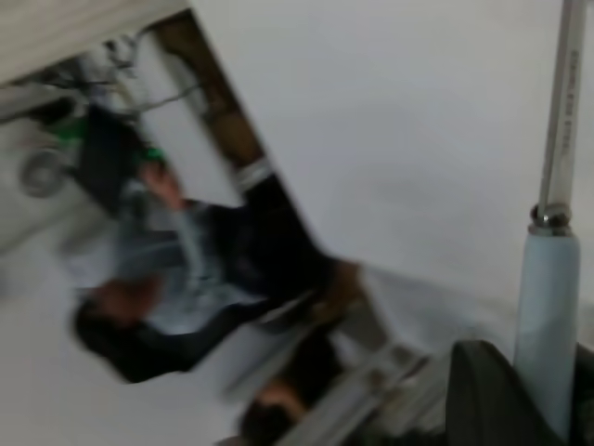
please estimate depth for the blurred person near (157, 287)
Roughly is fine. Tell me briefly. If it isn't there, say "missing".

About 2.0 m.

